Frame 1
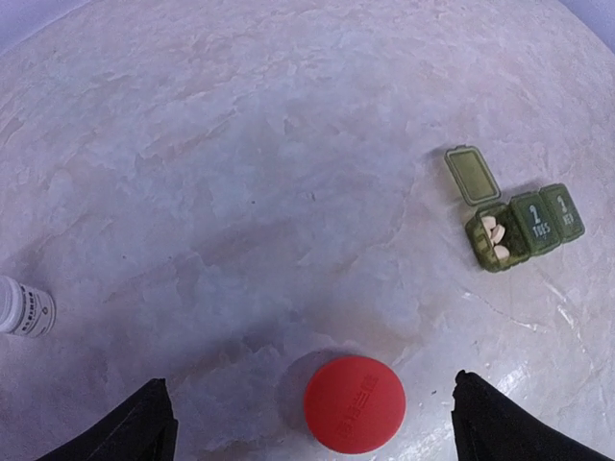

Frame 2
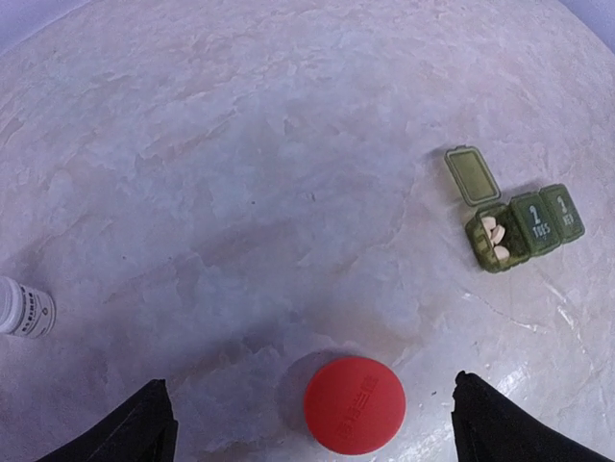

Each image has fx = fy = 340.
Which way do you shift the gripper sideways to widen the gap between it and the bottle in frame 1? Right
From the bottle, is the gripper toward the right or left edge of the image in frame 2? Right
